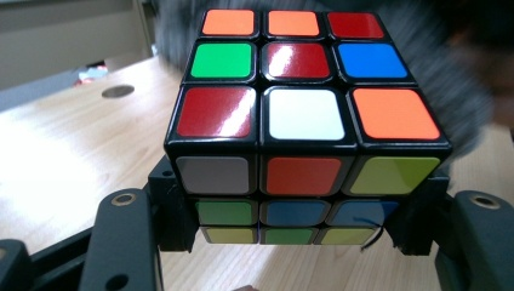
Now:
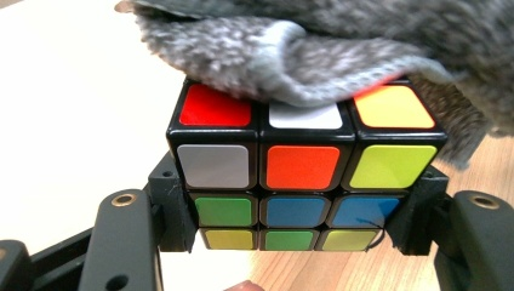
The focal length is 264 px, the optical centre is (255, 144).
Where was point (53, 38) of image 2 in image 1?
[40, 120]
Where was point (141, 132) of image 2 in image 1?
hidden
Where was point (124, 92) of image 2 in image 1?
[106, 167]
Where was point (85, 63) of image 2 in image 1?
[69, 142]
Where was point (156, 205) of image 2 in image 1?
on the gripper
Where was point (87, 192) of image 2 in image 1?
hidden
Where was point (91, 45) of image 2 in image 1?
[77, 125]
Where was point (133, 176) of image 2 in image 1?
hidden
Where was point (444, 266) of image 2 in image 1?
on the gripper
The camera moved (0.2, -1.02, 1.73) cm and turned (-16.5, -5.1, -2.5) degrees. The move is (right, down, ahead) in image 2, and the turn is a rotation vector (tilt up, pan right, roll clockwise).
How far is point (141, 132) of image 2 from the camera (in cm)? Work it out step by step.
Match in image 1: hidden, so can't triangulate
Depth by eye ≈ 22.3 cm
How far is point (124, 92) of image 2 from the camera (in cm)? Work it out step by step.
Match in image 1: (106, 167)
Lens distortion: small
Without the rotation = (106, 167) rotated by (16.5, 5.1, 2.5) degrees = (134, 85)
Shift in x = 134 - 124 = 10 px
Pixels from centre = 134 - 255 = -121 px
Depth = (focal length × move right - pixels from centre × move ahead) / shift = (264 × 0.2 - (-121) × 1.73) / 10 = (52.8 - (-209.33)) / 10 = 262.13 / 10 = 26.2 cm
